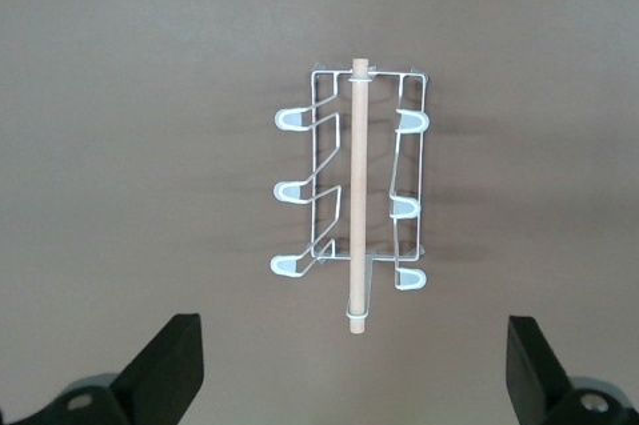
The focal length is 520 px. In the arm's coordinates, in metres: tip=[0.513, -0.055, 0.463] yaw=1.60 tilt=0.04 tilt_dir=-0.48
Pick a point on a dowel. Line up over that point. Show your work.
Dowel: pixel (360, 65)
Going straight down, the gripper lands at: (386, 156)
Offset right in the image: about -0.016 m
Offset up in the image: about 0.101 m
Image right, in the arm's axes = (cos(yaw), sin(yaw)) = (cos(1.60), sin(1.60)) = (-0.029, 1.000)
Image up, in the arm's axes = (-sin(yaw), cos(yaw)) = (-1.000, -0.029)
Move = offset right * image right + offset up * image up = -0.016 * (-0.029, 1.000) + 0.101 * (-1.000, -0.029) = (-0.101, -0.019) m
Target = tip + move = (0.513, -0.055) + (-0.101, -0.019) = (0.412, -0.074) m
Length of the move = sqrt((-0.101)^2 + (-0.019)^2) = 0.103 m
Lined up before moving (within 0.02 m)? 0.103 >= 0.02, so no
